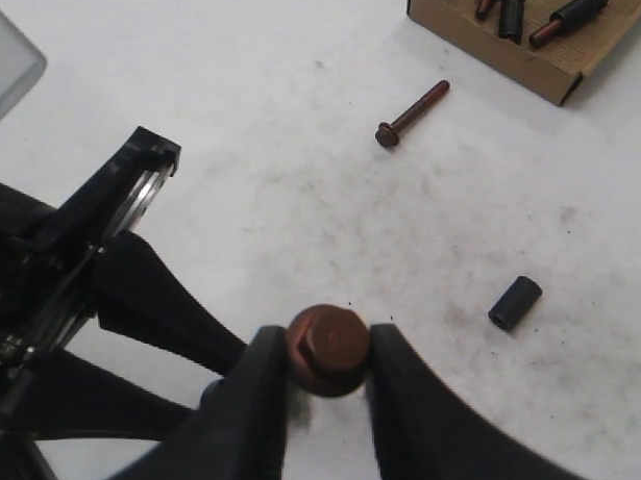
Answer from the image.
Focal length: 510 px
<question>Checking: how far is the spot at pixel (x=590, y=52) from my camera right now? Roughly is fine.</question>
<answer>40 cm</answer>
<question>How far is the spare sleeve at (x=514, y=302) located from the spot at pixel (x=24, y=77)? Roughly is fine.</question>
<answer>29 cm</answer>
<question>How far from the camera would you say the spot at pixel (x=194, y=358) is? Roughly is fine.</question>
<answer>19 cm</answer>
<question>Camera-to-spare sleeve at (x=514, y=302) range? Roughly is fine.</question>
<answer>33 cm</answer>
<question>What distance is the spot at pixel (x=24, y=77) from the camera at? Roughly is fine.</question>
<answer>13 cm</answer>
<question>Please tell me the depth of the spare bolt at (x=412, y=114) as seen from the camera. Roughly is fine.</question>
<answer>39 cm</answer>
